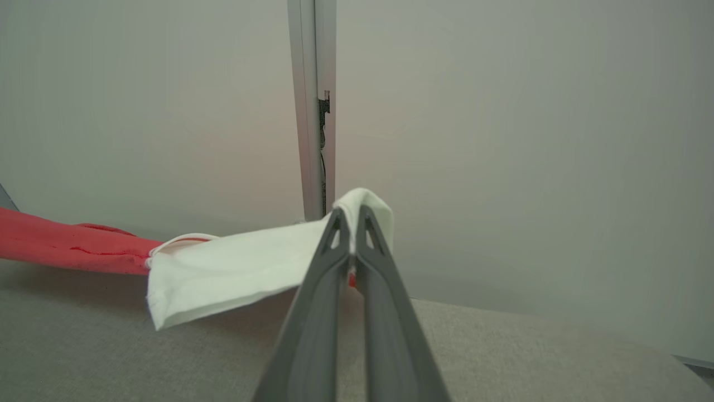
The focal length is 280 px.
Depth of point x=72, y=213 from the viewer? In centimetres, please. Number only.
72.4

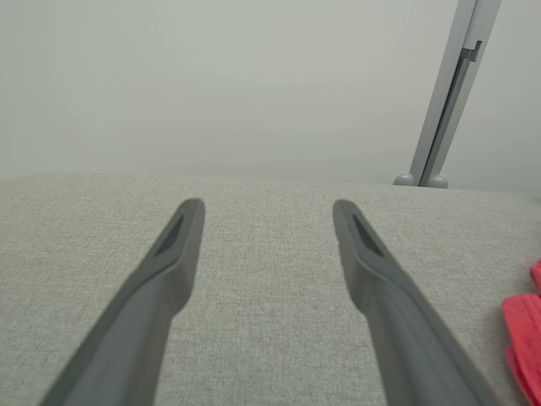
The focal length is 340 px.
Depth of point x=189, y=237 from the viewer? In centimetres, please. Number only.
8.8

